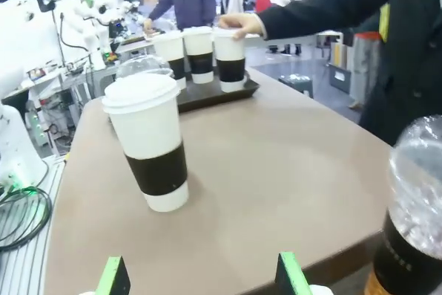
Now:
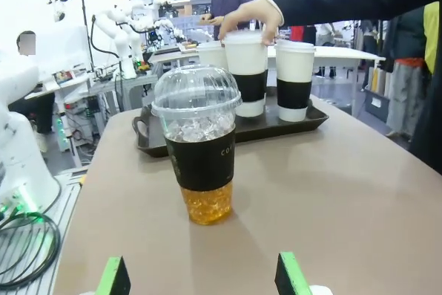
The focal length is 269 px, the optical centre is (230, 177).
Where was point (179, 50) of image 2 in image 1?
[144, 39]
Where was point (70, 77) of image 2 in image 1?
[44, 74]
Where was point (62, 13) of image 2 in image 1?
[32, 13]
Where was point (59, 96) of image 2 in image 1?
[34, 92]
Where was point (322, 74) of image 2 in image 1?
[288, 52]
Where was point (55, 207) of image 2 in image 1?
[45, 182]
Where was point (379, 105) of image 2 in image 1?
[342, 78]
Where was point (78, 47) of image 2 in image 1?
[48, 45]
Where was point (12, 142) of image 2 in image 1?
[7, 130]
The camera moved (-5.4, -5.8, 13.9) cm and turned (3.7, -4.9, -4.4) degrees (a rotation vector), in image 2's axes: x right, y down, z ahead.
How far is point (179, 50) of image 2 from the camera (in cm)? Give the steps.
Match in image 1: (144, 39)
Lens distortion: too large to triangulate
Depth ≈ 243.0 cm
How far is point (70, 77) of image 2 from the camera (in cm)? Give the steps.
Match in image 1: (44, 74)
Lens distortion: too large to triangulate
Depth ≈ 185.1 cm
